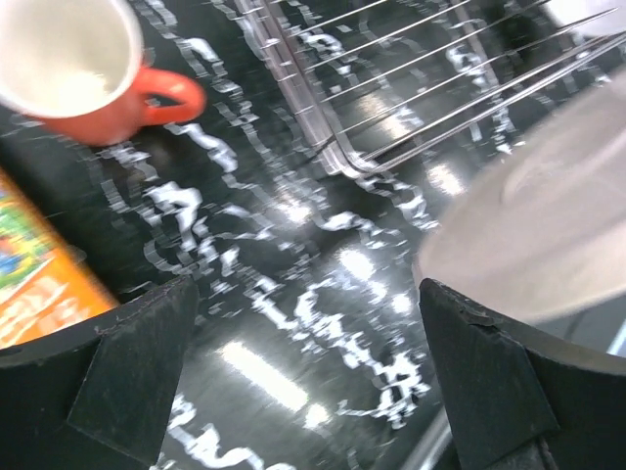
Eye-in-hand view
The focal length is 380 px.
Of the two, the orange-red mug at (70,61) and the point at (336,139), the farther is the point at (336,139).
